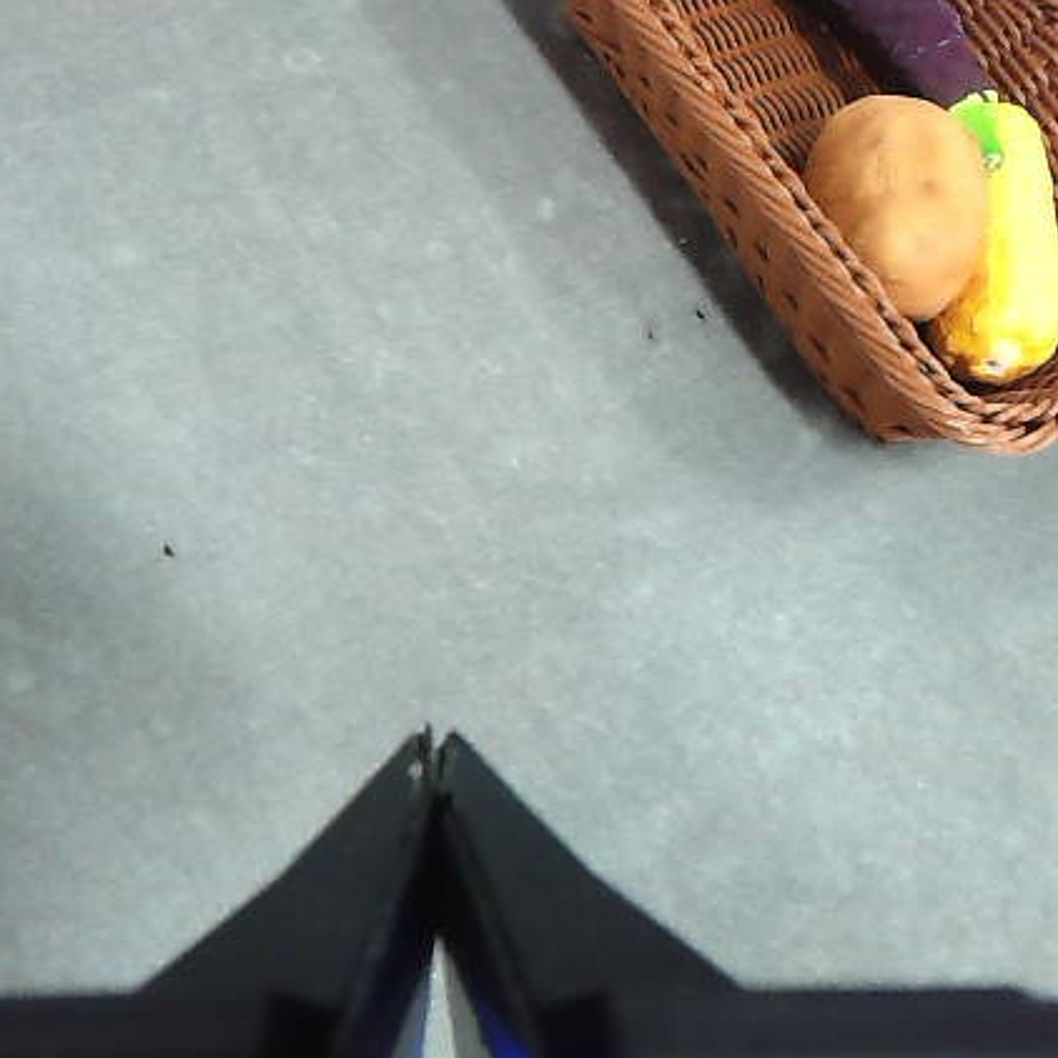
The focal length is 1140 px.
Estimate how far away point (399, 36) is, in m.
0.442
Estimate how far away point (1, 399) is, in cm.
34.1
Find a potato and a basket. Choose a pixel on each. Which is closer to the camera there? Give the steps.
Potato: at (893, 169), depth ≈ 35.8 cm
Basket: at (713, 13), depth ≈ 44.9 cm
Comparison: 35.8 < 44.9
Answer: potato
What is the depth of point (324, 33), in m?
0.434
